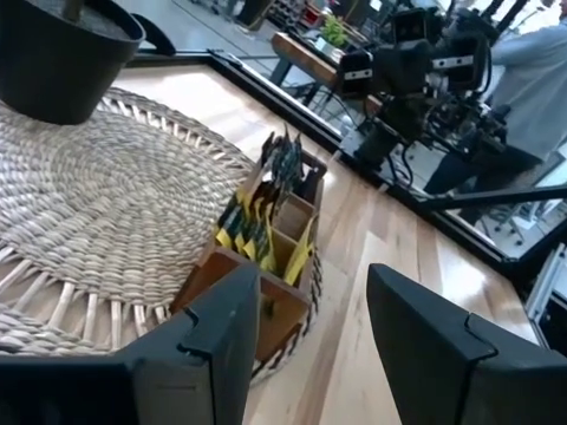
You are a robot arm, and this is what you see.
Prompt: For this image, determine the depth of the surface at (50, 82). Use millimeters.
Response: The distance from the camera to the surface at (50, 82) is 314 mm.

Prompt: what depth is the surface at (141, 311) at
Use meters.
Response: The distance from the camera to the surface at (141, 311) is 0.247 m.

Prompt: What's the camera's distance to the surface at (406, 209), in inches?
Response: From where the picture was taken, the surface at (406, 209) is about 28.0 in away.

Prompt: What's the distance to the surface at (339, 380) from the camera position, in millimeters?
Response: In camera coordinates, the surface at (339, 380) has a depth of 299 mm.

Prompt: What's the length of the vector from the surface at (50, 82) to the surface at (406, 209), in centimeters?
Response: The distance from the surface at (50, 82) to the surface at (406, 209) is 58.9 cm.

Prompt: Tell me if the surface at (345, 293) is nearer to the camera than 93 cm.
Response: yes

